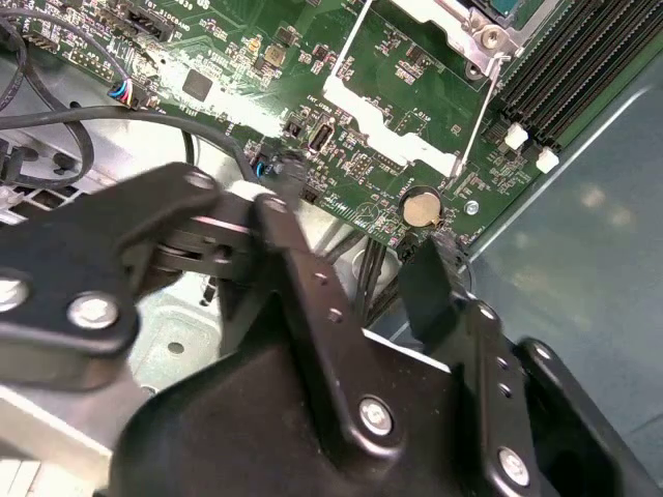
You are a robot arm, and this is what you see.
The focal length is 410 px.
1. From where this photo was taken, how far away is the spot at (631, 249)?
14.9 cm
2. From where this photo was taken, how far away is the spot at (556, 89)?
18.3 cm
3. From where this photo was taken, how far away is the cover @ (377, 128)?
19.5 cm
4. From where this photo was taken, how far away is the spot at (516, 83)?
18.2 cm
